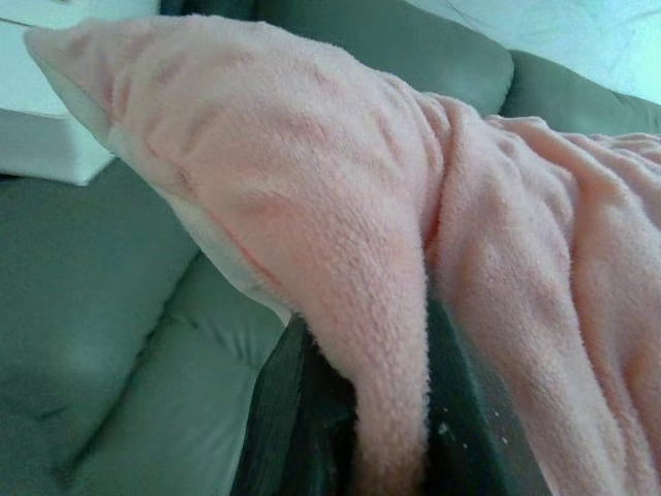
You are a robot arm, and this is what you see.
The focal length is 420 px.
farther from camera: the spot at pixel (227,460) or the spot at pixel (116,85)?
=> The spot at pixel (227,460).
farther from camera: the spot at pixel (269,369) or the spot at pixel (584,206)?
=> The spot at pixel (584,206).
farther from camera: the spot at pixel (561,412) or the spot at pixel (507,55)?
=> The spot at pixel (507,55).
